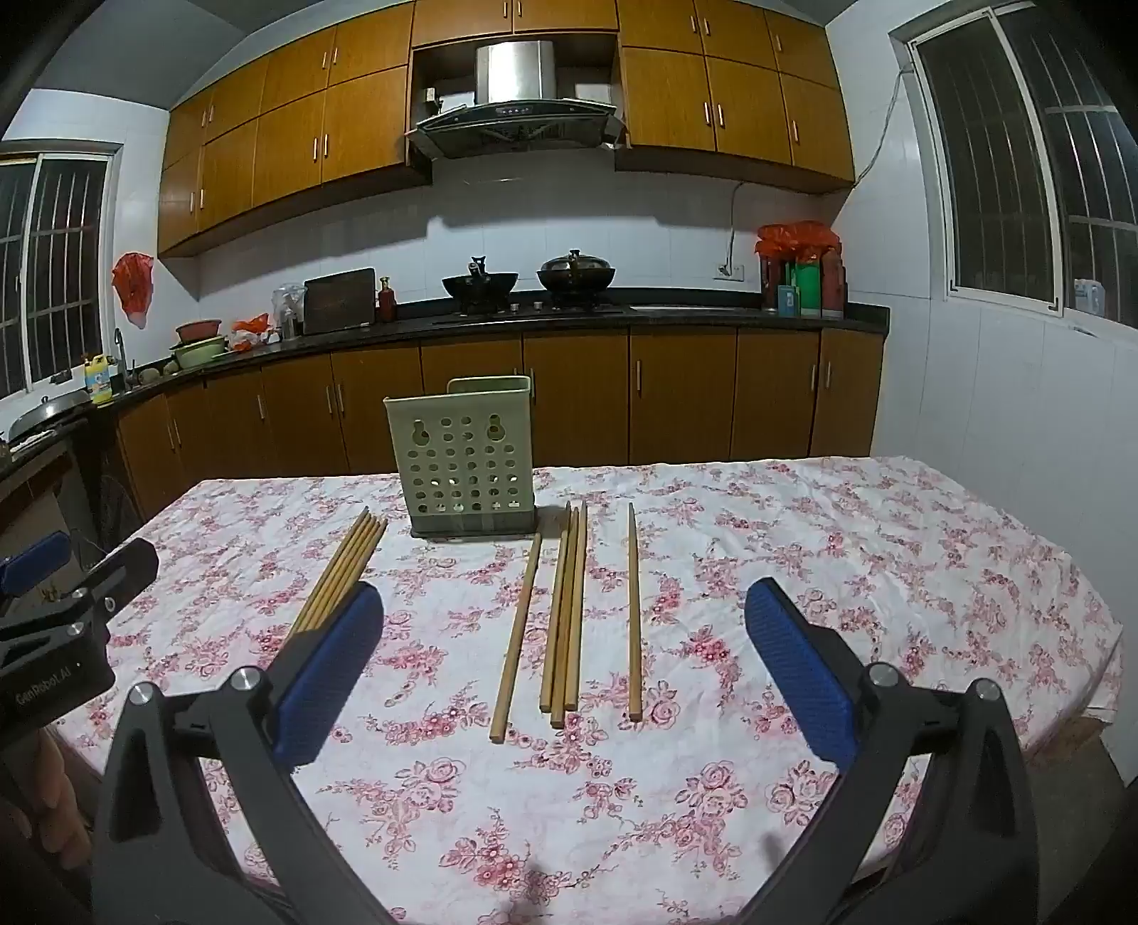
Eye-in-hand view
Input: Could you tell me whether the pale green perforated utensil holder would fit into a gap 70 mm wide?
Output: No
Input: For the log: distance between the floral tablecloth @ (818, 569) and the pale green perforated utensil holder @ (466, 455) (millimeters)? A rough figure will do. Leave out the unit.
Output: 337
